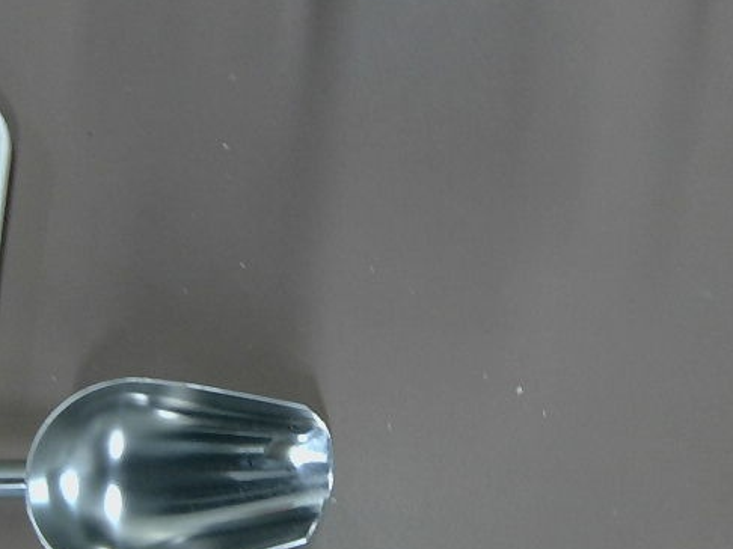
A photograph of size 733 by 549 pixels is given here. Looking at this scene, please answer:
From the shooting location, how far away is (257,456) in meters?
0.35

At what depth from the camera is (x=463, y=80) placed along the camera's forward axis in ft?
1.23

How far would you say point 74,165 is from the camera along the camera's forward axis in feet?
1.22

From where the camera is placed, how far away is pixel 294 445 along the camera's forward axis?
35.8 cm

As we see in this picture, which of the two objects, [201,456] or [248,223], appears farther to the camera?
[248,223]

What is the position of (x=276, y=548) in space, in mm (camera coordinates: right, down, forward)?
(-46, 139, 349)

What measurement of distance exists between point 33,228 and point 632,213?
1.047 ft

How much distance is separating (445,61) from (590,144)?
0.09 meters

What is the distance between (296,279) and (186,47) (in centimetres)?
13.8

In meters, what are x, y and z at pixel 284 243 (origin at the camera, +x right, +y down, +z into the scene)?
(-0.044, -0.016, 0.371)

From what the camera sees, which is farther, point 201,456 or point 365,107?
point 365,107

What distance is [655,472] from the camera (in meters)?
0.37

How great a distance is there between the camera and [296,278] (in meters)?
0.37

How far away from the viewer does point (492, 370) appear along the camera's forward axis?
0.37 metres

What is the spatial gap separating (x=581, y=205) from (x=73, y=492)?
0.965ft

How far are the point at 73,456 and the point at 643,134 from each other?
0.33 metres

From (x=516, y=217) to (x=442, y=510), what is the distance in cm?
15.9

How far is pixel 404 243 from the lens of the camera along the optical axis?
0.37 metres

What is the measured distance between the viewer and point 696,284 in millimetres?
370

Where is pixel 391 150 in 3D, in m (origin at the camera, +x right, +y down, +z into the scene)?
(0.013, -0.066, 0.373)
